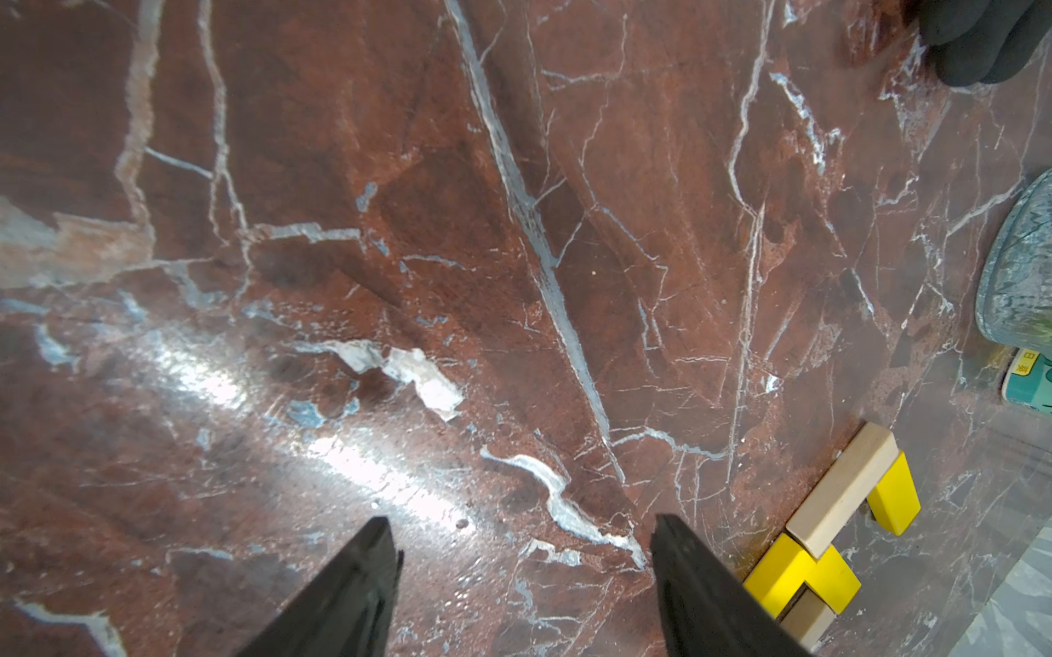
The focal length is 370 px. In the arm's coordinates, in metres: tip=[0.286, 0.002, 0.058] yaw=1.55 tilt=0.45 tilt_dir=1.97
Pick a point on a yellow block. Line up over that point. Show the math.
Yellow block: pixel (776, 578)
Where the gripper would land: (472, 435)
Offset right in the image ≈ 0.191 m
Offset up in the image ≈ -0.140 m
Image right, in the arm's axes = (cos(yaw), sin(yaw)) = (cos(1.55), sin(1.55)) = (0.021, 1.000)
Image up, in the arm's axes = (-sin(yaw), cos(yaw)) = (-1.000, 0.021)
Move = offset right × image right + offset up × image up = 0.191 × (0.021, 1.000) + (-0.140) × (-1.000, 0.021) = (0.144, 0.188) m
Target = tip + move = (0.286, 0.002) + (0.144, 0.188) = (0.430, 0.190) m
Distance to move = √(0.144² + 0.188²) = 0.237 m
Already lined up (within 0.02 m)? 0.237 ≥ 0.02, so no
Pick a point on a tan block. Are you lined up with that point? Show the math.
Tan block: pixel (856, 471)
Where the gripper would land: (472, 435)
Offset right in the image ≈ 0.250 m
Offset up in the image ≈ -0.080 m
Image right, in the arm's axes = (cos(yaw), sin(yaw)) = (cos(1.55), sin(1.55)) = (0.021, 1.000)
Image up, in the arm's axes = (-sin(yaw), cos(yaw)) = (-1.000, 0.021)
Move = offset right × image right + offset up × image up = 0.250 × (0.021, 1.000) + (-0.080) × (-1.000, 0.021) = (0.085, 0.248) m
Target = tip + move = (0.286, 0.002) + (0.085, 0.248) = (0.371, 0.250) m
Distance to move = √(0.085² + 0.248²) = 0.262 m
Lined up (within 0.02 m)? 0.262 ≥ 0.02, so no
